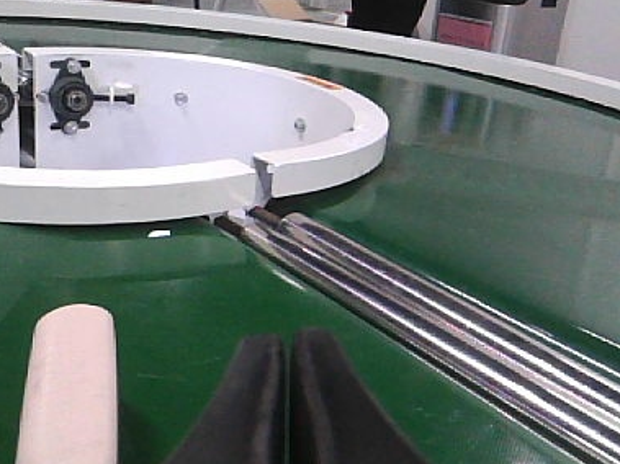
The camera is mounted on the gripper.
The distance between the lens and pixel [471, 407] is 0.464 m.
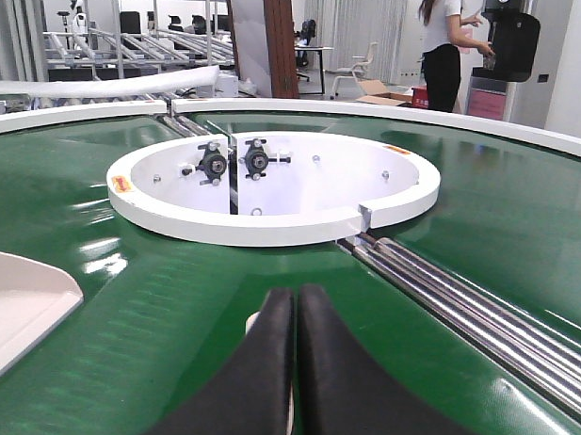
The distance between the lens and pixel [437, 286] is 0.595 m.
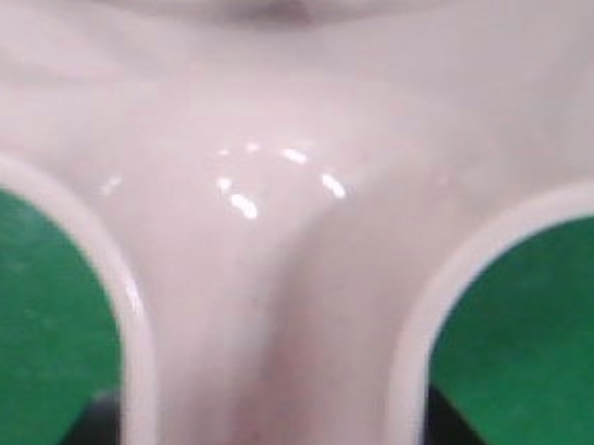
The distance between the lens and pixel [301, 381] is 0.104 m.
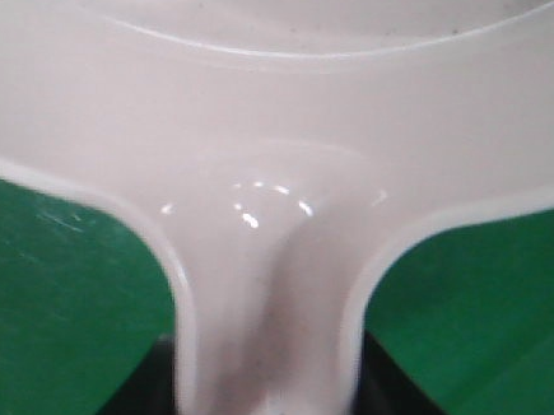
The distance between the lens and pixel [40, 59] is 0.121 m.
